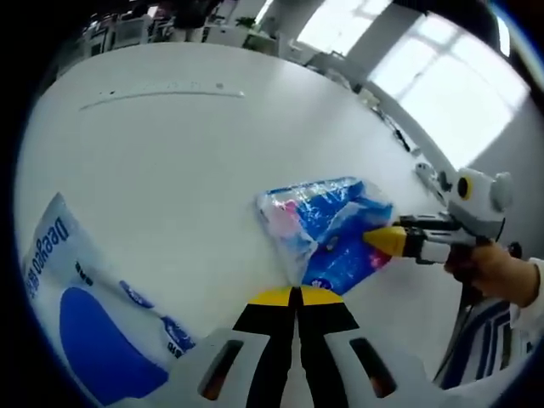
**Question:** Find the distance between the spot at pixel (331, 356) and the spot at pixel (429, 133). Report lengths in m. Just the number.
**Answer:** 2.329

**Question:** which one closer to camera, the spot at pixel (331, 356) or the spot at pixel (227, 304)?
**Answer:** spot at pixel (331, 356)

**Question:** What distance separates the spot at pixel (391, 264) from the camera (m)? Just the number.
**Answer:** 0.196

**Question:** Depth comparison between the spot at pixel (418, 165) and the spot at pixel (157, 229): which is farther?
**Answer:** spot at pixel (418, 165)

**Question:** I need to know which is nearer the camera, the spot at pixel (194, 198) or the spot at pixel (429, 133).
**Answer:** spot at pixel (194, 198)

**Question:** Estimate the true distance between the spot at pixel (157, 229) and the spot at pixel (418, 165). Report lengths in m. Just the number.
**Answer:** 0.782

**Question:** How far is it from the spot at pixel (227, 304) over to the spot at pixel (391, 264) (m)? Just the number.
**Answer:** 0.195

